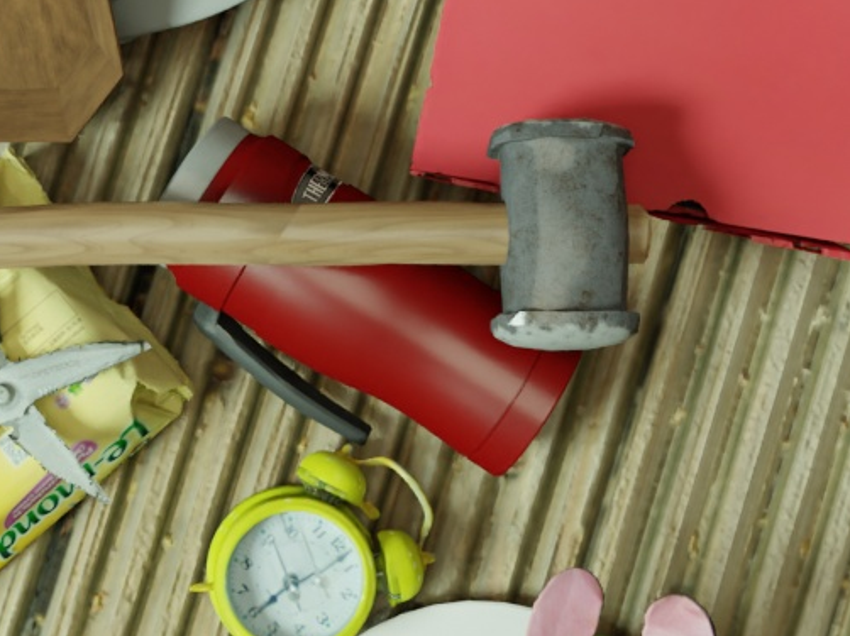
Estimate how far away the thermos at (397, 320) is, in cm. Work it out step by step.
Opposite edges: (170, 178), (547, 421)
Real span across the line of sight ≈ 21.2 cm
Apparent span = √((547 - 170)² + (421 - 178)²) = 449 px
Focal length ≈ 1550 px
Distance = focal length · real span / apparent span = 1550 · 21.2 / 449 = 73.2 cm
